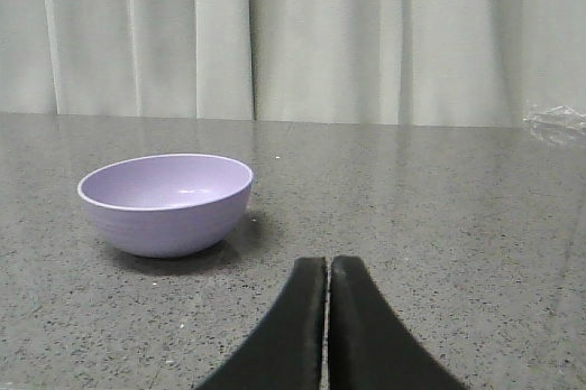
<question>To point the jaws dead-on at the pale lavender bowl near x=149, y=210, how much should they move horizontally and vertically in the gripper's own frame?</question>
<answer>12.2 cm left, then 10.0 cm down</answer>
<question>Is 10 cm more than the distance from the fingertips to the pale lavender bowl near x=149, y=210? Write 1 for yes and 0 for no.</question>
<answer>0</answer>
